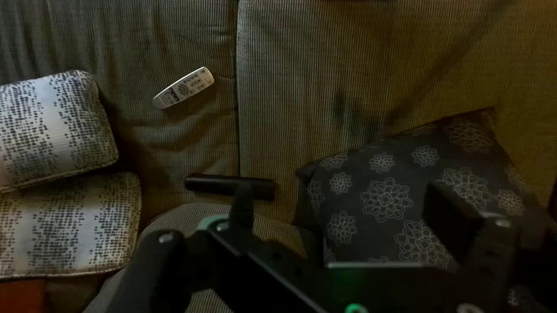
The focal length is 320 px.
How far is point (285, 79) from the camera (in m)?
0.75
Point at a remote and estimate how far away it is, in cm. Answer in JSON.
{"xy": [198, 79], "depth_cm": 78.3}
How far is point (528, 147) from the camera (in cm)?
73.1
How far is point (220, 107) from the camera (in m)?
0.82
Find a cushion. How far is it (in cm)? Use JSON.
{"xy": [57, 140], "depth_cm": 71.1}
